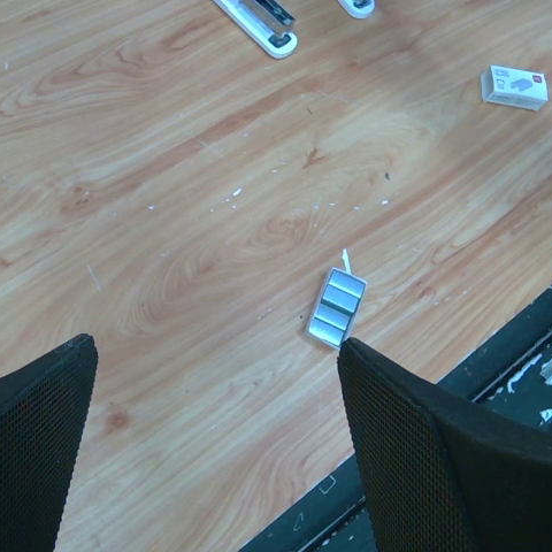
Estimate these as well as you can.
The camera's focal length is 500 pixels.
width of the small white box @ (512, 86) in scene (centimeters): 3.5
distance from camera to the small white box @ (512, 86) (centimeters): 45.1
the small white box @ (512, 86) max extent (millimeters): 60
